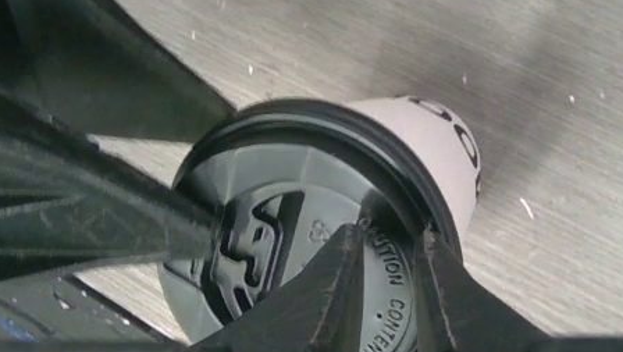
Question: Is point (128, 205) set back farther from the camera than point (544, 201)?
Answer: no

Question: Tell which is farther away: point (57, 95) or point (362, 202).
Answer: point (57, 95)

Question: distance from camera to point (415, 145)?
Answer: roughly 0.168 m

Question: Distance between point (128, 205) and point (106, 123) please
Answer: roughly 0.054 m

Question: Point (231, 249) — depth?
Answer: roughly 0.171 m

